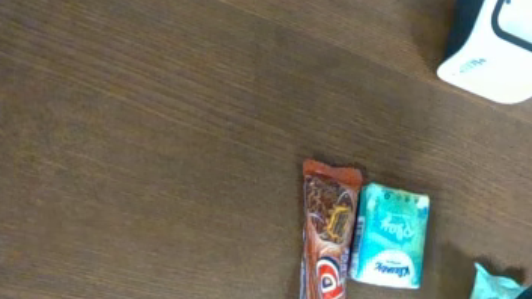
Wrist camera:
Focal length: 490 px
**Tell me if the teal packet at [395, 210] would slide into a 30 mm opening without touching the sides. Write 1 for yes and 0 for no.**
0

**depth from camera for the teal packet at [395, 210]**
Approximately 382 mm.

